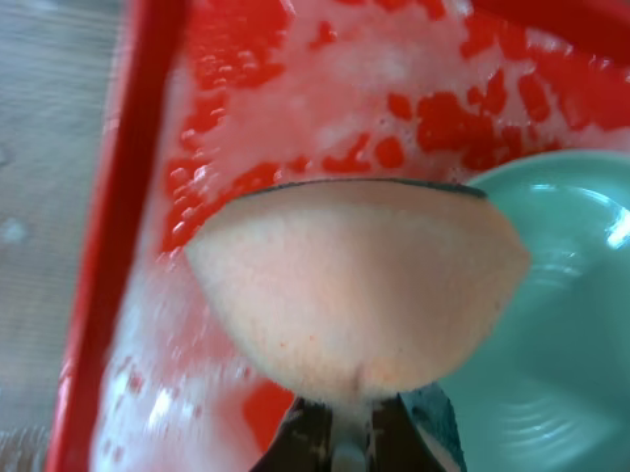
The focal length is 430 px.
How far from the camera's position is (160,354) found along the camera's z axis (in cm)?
17.0

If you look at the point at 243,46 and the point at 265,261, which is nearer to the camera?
the point at 265,261

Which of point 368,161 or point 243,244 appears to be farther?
point 368,161

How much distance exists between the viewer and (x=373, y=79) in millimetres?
153

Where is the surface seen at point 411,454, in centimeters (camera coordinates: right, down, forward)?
(1.4, 3.1, 5.9)

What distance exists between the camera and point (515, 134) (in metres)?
0.161

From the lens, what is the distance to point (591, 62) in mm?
157

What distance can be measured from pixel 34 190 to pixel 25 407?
86 mm

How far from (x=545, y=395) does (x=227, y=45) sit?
0.635 ft

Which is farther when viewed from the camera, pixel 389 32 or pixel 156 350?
pixel 156 350

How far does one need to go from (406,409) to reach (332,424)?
0.013 metres

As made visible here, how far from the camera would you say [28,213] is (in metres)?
0.160

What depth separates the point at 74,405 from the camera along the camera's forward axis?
161mm

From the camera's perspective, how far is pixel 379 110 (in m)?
0.156

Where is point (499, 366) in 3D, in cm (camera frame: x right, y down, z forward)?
(7.9, 5.6, 17.6)

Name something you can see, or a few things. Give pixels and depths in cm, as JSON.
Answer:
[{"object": "sudsy tray", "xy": [141, 171], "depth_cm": 15.0}, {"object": "sponge", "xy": [358, 295], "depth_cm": 7.6}, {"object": "plate", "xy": [614, 315], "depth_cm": 17.5}]

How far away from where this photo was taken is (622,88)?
0.160 metres

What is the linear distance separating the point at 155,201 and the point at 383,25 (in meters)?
0.103
